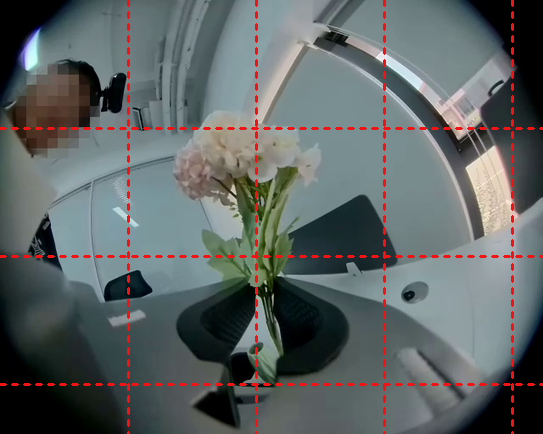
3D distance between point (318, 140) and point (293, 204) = 37.7 cm
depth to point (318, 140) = 50.9 cm
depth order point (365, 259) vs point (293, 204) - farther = point (293, 204)
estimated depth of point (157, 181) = 102.3 cm
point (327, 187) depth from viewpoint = 55.8 cm
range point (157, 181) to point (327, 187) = 149.2 cm
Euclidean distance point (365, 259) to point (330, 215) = 18.4 cm
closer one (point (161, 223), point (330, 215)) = point (330, 215)
